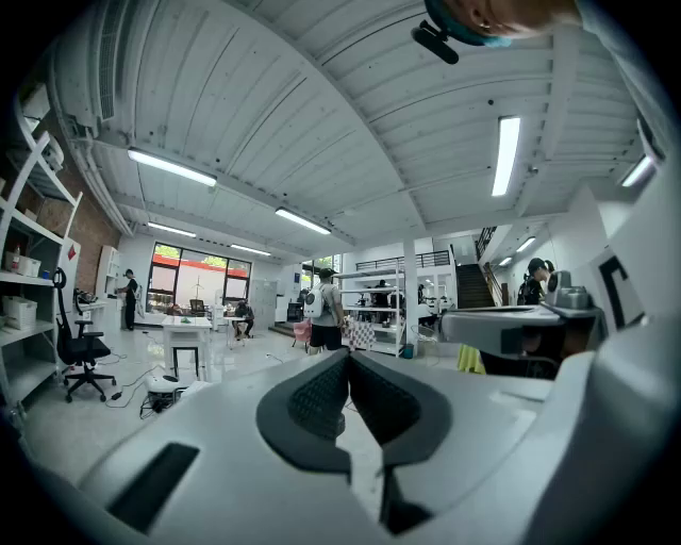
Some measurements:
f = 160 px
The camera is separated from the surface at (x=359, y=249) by 167.8 in.
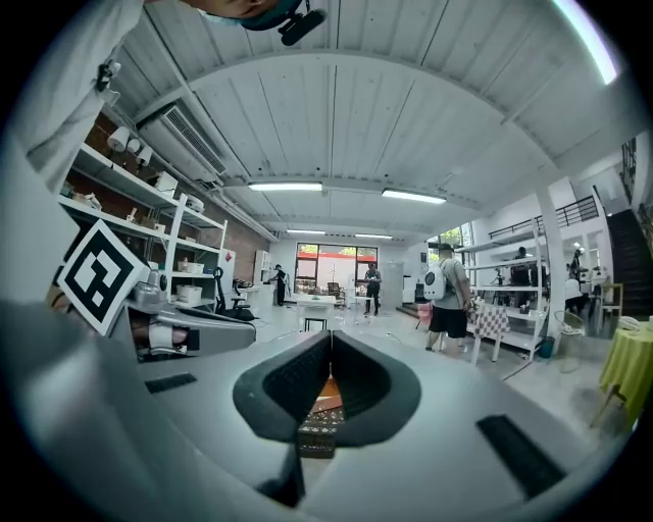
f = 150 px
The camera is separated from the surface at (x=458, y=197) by 100.7 in.
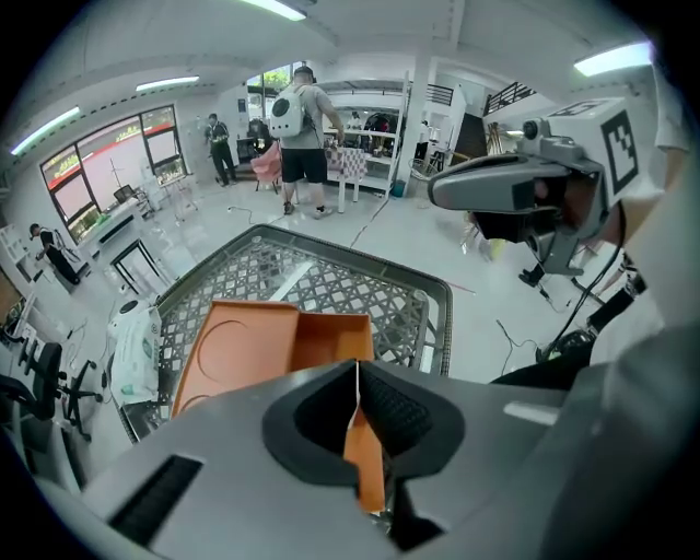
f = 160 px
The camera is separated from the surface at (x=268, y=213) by 78.8 in.
